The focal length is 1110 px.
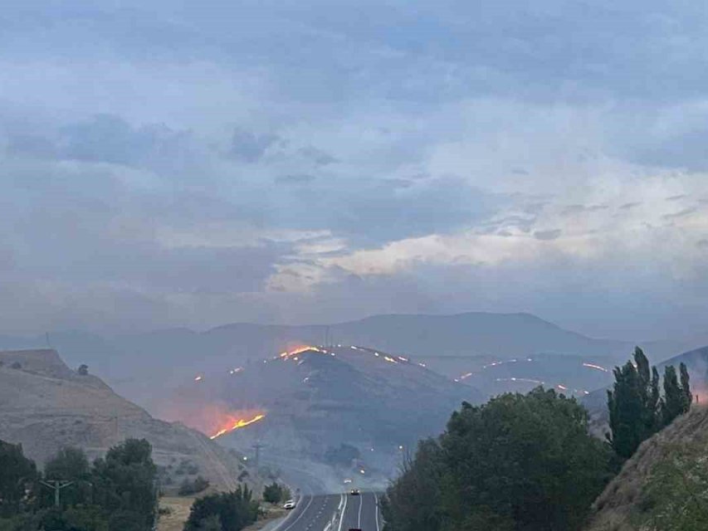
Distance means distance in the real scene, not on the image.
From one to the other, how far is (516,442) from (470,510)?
3.74 m

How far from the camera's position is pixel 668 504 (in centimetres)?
1982

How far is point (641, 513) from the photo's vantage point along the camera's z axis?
37933mm

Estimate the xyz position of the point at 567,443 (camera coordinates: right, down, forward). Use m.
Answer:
(9.40, 7.84, 48.64)

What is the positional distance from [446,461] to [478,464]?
6949mm

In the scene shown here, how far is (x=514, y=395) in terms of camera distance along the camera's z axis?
5417 cm

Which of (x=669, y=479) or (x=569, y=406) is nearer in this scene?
(x=669, y=479)

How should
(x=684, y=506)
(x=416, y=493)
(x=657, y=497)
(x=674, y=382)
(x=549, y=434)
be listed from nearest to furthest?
(x=684, y=506) → (x=657, y=497) → (x=549, y=434) → (x=674, y=382) → (x=416, y=493)

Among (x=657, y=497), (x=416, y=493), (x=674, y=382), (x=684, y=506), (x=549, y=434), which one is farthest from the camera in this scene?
(x=416, y=493)

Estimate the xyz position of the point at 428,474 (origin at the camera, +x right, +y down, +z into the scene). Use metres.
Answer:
(4.65, 12.95, 68.97)

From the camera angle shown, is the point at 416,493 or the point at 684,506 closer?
the point at 684,506

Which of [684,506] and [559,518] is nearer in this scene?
[684,506]

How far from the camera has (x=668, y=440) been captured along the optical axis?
4703cm

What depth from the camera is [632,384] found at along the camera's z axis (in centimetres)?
5674

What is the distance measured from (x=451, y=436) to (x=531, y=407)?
6306 millimetres

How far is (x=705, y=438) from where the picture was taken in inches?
1704

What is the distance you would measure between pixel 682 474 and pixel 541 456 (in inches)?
1075

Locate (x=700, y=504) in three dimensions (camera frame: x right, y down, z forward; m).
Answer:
(5.89, 4.05, 18.62)

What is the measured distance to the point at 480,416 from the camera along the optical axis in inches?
2088

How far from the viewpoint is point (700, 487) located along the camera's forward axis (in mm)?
19230

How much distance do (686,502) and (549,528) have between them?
3006cm

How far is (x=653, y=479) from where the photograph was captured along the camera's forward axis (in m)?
22.0

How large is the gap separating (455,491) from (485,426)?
3.30m
